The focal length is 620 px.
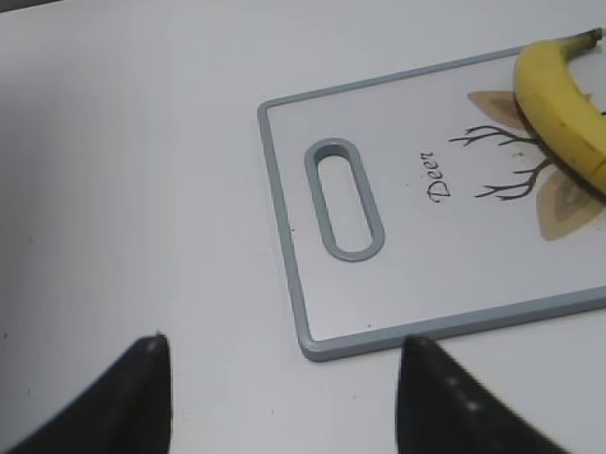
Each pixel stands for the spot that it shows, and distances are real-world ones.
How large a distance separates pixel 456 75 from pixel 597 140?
126 mm

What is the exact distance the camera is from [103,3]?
1.967ft

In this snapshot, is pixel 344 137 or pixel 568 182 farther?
pixel 344 137

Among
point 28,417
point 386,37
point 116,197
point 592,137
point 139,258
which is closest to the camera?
point 28,417

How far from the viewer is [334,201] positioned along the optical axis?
1.359 ft

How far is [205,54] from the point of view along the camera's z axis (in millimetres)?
533

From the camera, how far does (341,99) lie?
1.546 feet

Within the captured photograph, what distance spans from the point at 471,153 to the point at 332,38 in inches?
6.73

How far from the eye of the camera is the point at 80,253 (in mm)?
417

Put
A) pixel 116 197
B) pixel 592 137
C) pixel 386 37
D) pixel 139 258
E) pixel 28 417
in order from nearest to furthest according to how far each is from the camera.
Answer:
pixel 28 417 < pixel 592 137 < pixel 139 258 < pixel 116 197 < pixel 386 37

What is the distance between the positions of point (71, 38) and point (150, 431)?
54.6 cm

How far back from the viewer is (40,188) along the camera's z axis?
18.05 inches

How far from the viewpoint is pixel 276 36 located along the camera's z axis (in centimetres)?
53.6

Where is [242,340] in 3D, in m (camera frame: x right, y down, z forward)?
(-0.035, 0.066, 0.366)

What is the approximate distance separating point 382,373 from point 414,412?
243 millimetres

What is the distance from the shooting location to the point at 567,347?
344 mm

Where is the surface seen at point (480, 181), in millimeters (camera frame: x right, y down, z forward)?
(113, -29, 409)

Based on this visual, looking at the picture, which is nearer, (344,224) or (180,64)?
(344,224)

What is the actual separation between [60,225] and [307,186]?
0.578ft

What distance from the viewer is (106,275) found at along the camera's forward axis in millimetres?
404

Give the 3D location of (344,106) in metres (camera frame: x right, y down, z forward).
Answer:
(0.031, -0.090, 0.466)

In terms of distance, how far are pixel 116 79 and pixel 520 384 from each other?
0.392 meters
